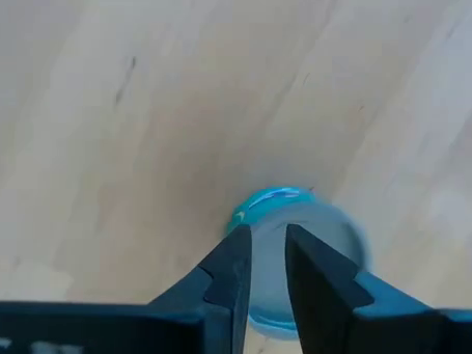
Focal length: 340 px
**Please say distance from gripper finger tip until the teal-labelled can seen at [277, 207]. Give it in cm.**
about 5.3 centimeters

